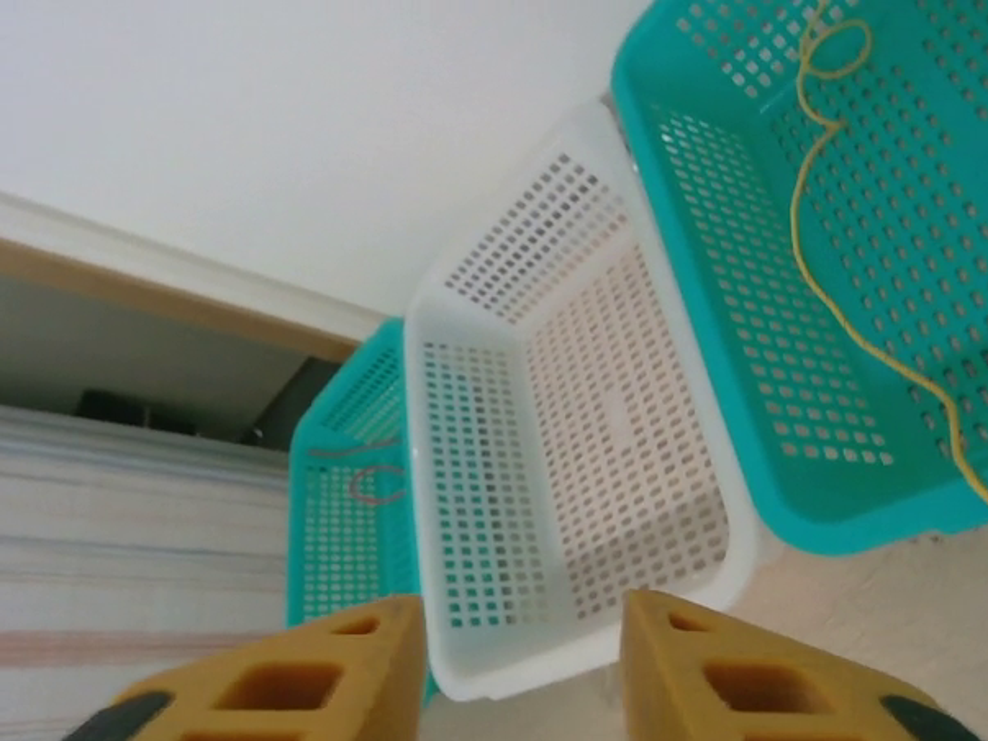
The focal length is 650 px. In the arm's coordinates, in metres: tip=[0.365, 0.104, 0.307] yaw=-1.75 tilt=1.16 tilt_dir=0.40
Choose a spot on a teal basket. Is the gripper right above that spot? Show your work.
Teal basket: pixel (926, 200)
Spot straight below the gripper: right of the image
Gap right in the image ≈ -0.005 m
Gap up in the image ≈ 0.226 m
Image right, in the arm's axes = (cos(yaw), sin(yaw)) = (cos(-1.75), sin(-1.75)) = (-0.178, -0.984)
Image up, in the arm's axes = (-sin(yaw), cos(yaw)) = (0.984, -0.178)
Move = gap right × image right + gap up × image up = -0.005 × (-0.178, -0.984) + 0.226 × (0.984, -0.178) = (0.223, -0.035) m
Goal = tip + move = (0.365, 0.104) + (0.223, -0.035) = (0.588, 0.069) m
Length of the move = √(0.223² + (-0.035)²) = 0.226 m
Lined up (within 0.02 m)? 0.226 ≥ 0.02, so no
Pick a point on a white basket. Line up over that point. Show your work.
White basket: pixel (566, 490)
Spot straight below the gripper: right of the image
Gap right in the image ≈ -0.297 m
Gap up in the image ≈ 0.123 m
Image right, in the arm's axes = (cos(yaw), sin(yaw)) = (cos(-1.75), sin(-1.75)) = (-0.178, -0.984)
Image up, in the arm's axes = (-sin(yaw), cos(yaw)) = (0.984, -0.178)
Move = gap right × image right + gap up × image up = -0.297 × (-0.178, -0.984) + 0.123 × (0.984, -0.178) = (0.174, 0.270) m
Goal = tip + move = (0.365, 0.104) + (0.174, 0.270) = (0.539, 0.374) m
Length of the move = √(0.174² + 0.270²) = 0.321 m
Already lined up (within 0.02 m)? 0.321 ≥ 0.02, so no
